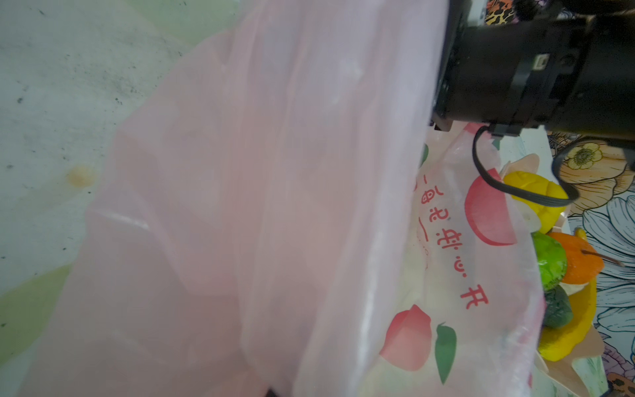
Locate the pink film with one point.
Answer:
(275, 171)

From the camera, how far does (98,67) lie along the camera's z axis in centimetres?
13.8

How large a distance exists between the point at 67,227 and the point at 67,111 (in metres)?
0.062

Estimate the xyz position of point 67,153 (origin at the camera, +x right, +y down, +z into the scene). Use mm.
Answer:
(-135, -20, 123)

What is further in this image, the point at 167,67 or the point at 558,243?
the point at 558,243

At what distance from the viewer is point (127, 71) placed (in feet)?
0.476

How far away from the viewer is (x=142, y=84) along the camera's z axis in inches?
5.79

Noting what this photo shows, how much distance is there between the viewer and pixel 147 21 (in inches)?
6.20

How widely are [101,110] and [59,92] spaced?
0.80 inches

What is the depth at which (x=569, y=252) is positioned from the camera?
22.5 centimetres

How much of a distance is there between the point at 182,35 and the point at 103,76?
0.061 m

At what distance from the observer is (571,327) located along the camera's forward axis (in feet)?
0.788

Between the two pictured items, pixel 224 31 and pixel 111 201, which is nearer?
pixel 111 201

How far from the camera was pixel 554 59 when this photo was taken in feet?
0.360

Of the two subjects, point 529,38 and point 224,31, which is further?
point 224,31

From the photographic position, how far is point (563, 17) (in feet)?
0.374

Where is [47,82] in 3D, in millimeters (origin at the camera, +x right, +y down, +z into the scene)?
(-149, -58, 125)
